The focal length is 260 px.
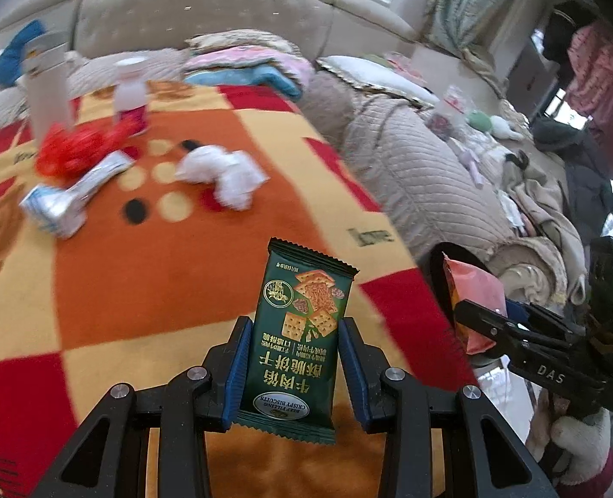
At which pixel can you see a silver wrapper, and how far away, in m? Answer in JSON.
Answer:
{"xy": [100, 175], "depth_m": 0.202}

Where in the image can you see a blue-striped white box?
(51,206)

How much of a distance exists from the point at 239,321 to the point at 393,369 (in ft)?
0.22

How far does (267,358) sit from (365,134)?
1148 millimetres

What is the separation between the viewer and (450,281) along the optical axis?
19.2cm

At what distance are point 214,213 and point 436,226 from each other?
776mm

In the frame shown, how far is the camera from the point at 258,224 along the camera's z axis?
0.797ft

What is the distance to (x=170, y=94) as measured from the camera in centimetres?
36.7

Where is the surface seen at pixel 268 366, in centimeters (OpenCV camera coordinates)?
(-1.5, 4.8, 10.0)

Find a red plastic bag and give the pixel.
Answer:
(78, 146)

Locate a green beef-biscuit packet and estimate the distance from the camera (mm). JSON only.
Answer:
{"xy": [301, 336], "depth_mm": 109}

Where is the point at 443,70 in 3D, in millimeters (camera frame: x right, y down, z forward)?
(940, -1229, 1318)

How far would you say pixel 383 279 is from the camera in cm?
25.5

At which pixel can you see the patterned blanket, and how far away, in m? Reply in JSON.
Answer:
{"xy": [162, 290], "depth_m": 0.177}

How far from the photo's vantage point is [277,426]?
0.291 ft

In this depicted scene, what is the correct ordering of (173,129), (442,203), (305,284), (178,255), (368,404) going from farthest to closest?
(442,203) > (173,129) > (178,255) > (305,284) > (368,404)

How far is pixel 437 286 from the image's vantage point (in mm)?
307

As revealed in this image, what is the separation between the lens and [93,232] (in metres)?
0.18

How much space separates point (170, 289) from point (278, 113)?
0.36 m

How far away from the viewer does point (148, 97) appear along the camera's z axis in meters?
0.34

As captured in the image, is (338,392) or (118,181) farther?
(118,181)

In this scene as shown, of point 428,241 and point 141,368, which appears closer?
point 141,368
